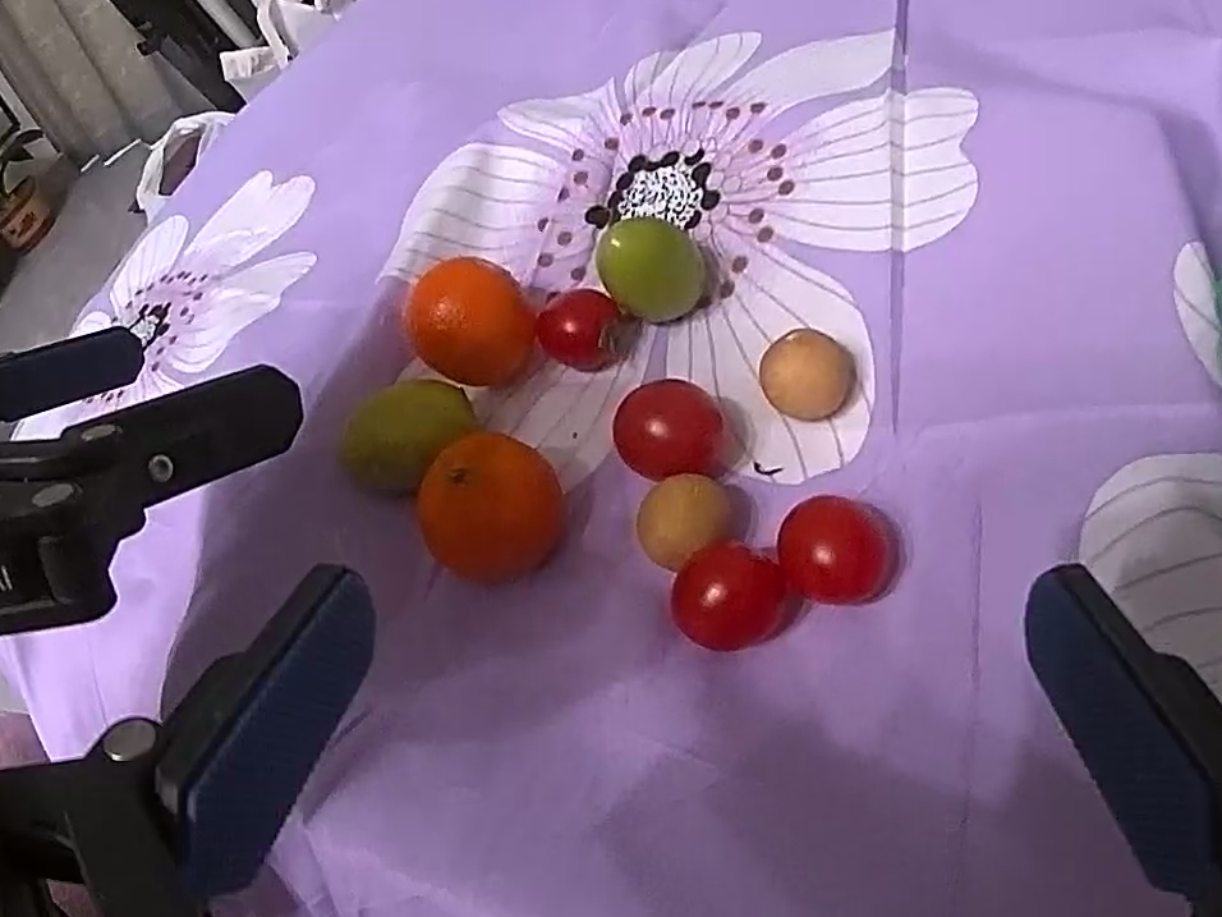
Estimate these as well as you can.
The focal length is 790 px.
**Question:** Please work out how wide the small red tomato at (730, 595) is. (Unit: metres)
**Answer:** 0.028 m

